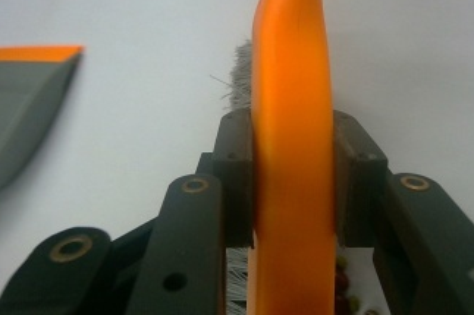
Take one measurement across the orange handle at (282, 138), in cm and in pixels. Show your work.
True size ≈ 2.1 cm
Edge pixels: (254, 138), (331, 139)
Size in the image = √((331 − 254)² + (139 − 138)²) = 77 px
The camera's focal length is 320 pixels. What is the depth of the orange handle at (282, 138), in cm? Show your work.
Depth = focal length × true size ÷ size in the image = 320 × 2.1 ÷ 77 = 8.7 cm
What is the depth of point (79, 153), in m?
0.210
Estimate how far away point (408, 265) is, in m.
0.067
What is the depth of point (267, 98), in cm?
8.4
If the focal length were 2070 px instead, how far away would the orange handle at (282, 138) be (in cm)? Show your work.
Depth = focal length × true size ÷ size in the image = 2070 × 2.1 ÷ 77 = 56.5 cm
